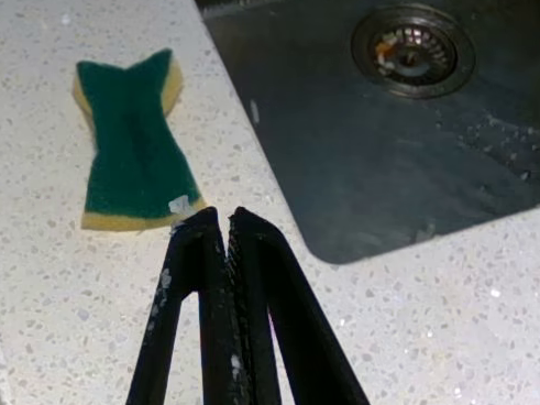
After rotating the picture a whole turn, is the sponge on the right or left of the drain?

Left

If the drain tows the sponge behind it, which way is the pair heading in the image, right or left?

Right

With a gradient filter shading the upper part of the frame, which of the drain or the sponge receives heavier shading?

The drain

Were the photo printed and hung upside down on a wall, which of the sponge or the drain would be seen nearer the ceiling?

The sponge

